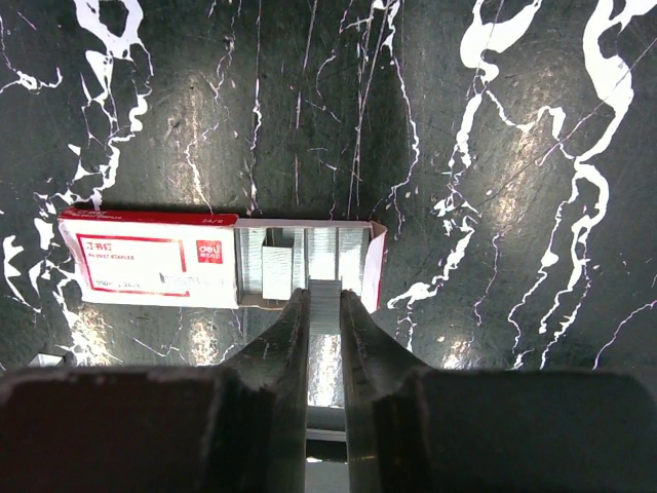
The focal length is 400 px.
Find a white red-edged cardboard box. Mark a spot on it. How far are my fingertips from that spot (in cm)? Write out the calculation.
Where the fingertips would meet: at (327, 303), depth ~ 14.9 cm
White red-edged cardboard box: at (165, 259), depth ~ 16.0 cm
Ahead = object depth - fingertip depth = 16.0 - 14.9 = 1.1 cm
Right of the fingertips ~ -6.5 cm
Down from the fingertips ~ -1.6 cm
Straight-line distance = sqrt(ahead**2 + right**2 + down**2) = sqrt(1.1**2 + (-6.5)**2 + (-1.6)**2) = 6.8 cm
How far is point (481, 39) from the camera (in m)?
0.132
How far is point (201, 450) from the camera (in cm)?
3.4
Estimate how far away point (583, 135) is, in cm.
14.6
